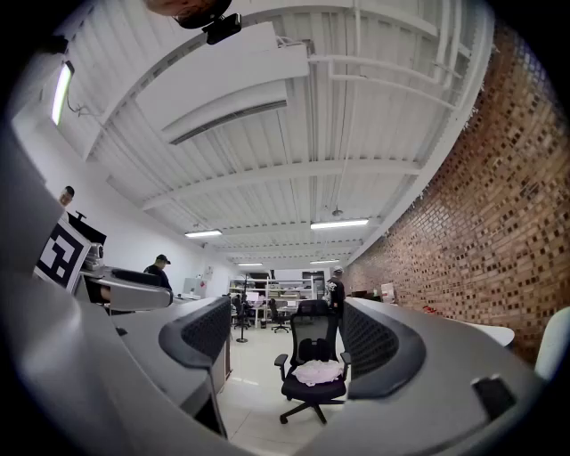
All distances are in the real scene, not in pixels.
<question>What's the as-the-crow-flies distance from the spot at pixel (293, 160) to the spot at pixel (375, 281)?</question>
<answer>3.71 m</answer>
<question>How far away from the viewer does the spot at pixel (294, 336) sit?</question>
<answer>1.23 m</answer>
<question>How far away from the viewer does the spot at pixel (234, 142) sit?</question>
<answer>1.51 m</answer>
